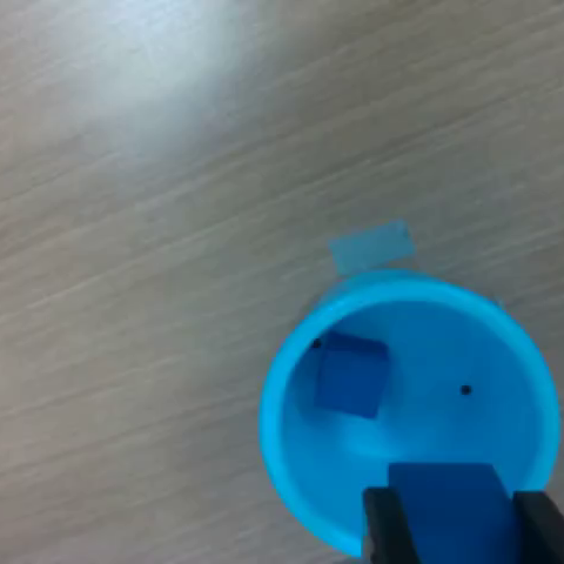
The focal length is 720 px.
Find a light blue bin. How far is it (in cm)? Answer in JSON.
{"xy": [452, 343], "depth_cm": 30.1}
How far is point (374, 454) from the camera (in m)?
0.31
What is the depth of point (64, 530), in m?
0.33
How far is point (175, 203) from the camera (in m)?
0.30
